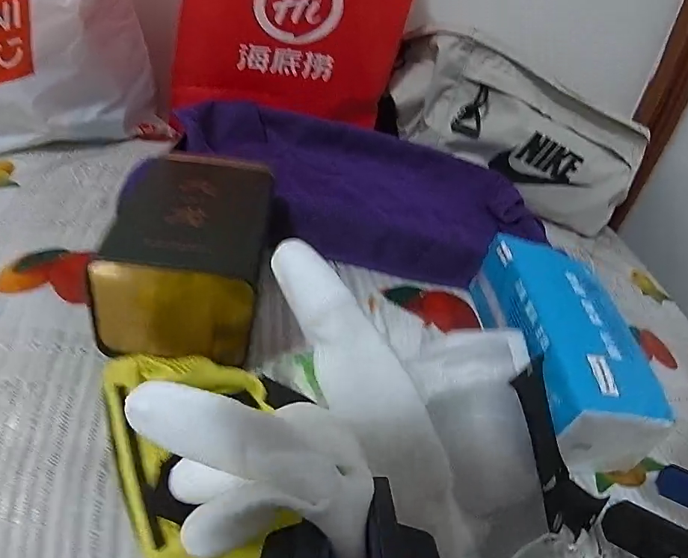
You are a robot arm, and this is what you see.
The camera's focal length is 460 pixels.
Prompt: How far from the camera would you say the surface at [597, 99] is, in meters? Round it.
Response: Roughly 0.66 meters from the viewpoint.

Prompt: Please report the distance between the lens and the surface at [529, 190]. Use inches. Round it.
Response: Its depth is about 20 inches.

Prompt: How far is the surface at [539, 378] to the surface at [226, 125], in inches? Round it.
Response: About 15 inches, straight-line.

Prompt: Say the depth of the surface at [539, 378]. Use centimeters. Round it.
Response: Somewhere near 18 centimeters.

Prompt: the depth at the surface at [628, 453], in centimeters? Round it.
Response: I'd estimate 22 centimeters.

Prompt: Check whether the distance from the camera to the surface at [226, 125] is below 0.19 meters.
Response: no

